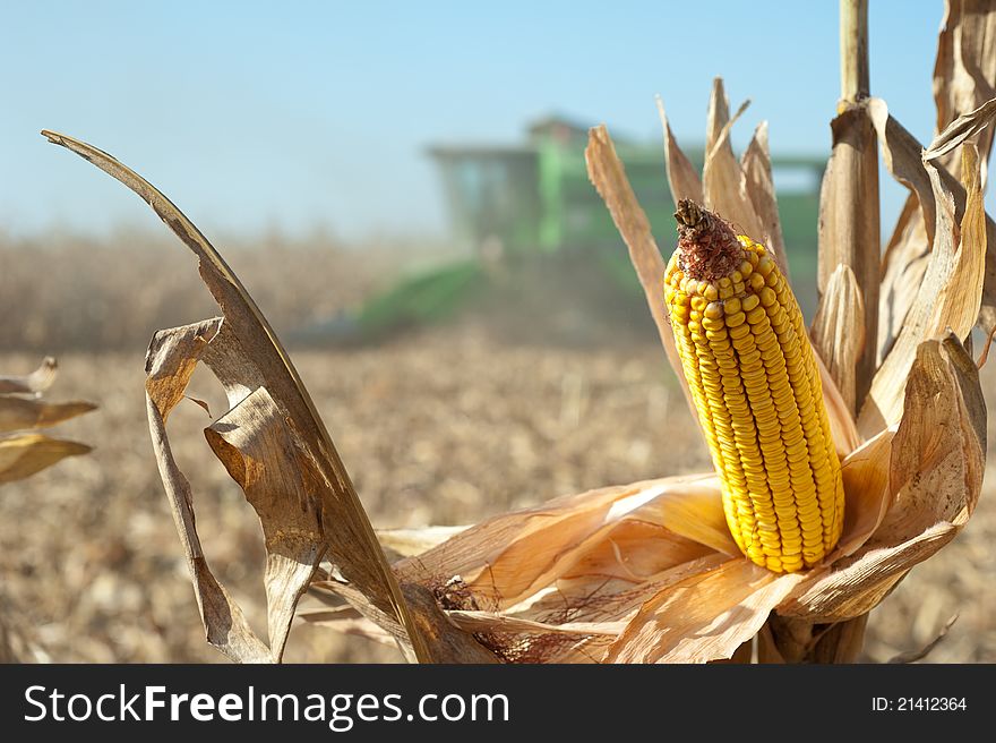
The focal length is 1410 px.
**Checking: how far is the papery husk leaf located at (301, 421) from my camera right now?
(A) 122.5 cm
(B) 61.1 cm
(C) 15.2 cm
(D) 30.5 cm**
(B) 61.1 cm

